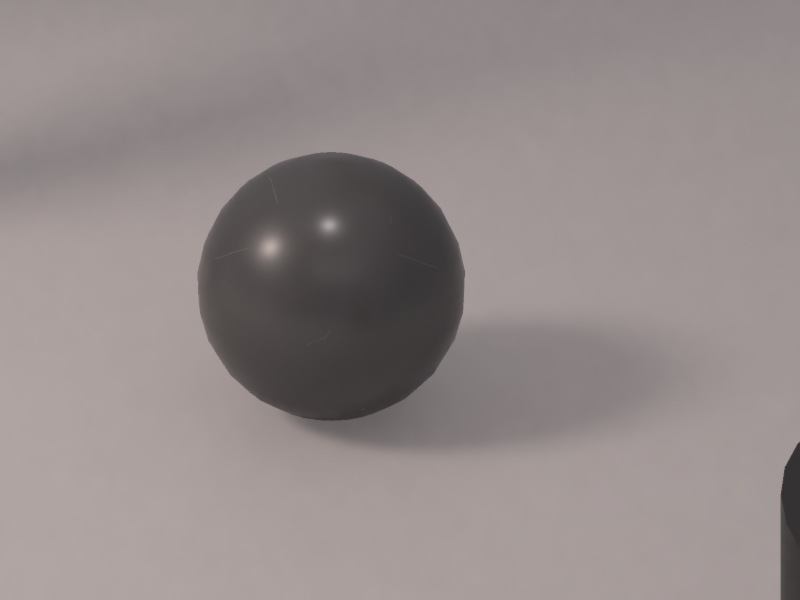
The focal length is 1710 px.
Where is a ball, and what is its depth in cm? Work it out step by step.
Position in the image: (331, 286)
Edges: (271, 167), (390, 405)
Apparent size = sqrt((390 - 271)^2 + (405 - 167)^2) = 266 px
Physical size ≈ 6.5 cm
Depth = focal length * physical size / apparent size = 1710 * 6.5 / 266 = 41.8 cm
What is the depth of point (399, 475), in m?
0.409
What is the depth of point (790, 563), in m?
0.195
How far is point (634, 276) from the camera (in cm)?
51.9
